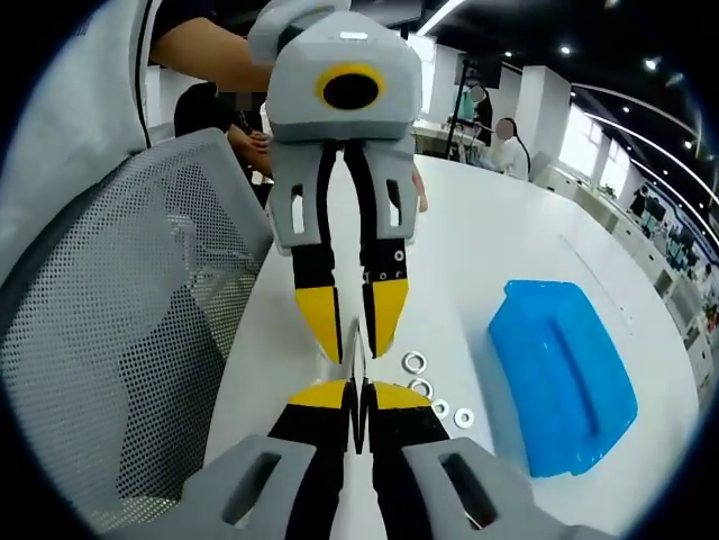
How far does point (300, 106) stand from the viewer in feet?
0.283

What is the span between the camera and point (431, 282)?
9.53 inches

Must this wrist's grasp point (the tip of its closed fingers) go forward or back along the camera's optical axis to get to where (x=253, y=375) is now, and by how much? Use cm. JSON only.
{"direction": "forward", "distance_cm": 2.4}

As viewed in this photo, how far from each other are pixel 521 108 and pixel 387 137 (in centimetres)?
469.5

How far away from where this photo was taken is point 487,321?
20.8cm

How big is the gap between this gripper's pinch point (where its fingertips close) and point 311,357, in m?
0.059

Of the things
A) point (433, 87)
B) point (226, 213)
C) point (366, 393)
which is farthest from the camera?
point (433, 87)

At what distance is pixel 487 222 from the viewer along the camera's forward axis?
1.229 feet

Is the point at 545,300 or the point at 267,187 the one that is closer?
the point at 545,300

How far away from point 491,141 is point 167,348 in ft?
9.402

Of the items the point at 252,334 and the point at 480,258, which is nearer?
the point at 252,334

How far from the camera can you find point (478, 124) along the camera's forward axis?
1.519m

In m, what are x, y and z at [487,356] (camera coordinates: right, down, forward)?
(0.109, 0.070, 0.179)

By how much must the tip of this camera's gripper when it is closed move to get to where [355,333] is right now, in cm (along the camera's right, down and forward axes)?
(-0.9, -1.6, 6.0)

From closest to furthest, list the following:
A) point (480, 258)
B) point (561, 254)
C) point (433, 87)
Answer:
1. point (480, 258)
2. point (561, 254)
3. point (433, 87)

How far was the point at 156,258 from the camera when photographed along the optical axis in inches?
5.86

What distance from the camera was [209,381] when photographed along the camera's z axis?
172mm

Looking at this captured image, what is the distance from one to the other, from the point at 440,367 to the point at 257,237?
249 millimetres

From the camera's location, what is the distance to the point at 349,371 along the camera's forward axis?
162 millimetres

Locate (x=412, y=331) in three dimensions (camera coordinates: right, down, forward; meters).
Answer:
(0.044, 0.047, 0.195)

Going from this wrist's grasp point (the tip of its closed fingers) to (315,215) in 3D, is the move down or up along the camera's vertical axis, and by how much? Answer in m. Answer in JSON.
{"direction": "up", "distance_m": 0.093}

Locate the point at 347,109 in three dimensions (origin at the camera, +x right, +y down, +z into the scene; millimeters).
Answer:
(-6, -75, 89)

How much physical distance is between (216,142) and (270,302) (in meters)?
0.191

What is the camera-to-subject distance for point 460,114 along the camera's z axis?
4.858ft

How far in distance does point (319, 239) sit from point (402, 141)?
7.6 centimetres

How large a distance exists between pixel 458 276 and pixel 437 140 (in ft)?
7.816

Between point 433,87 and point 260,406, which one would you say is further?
point 433,87
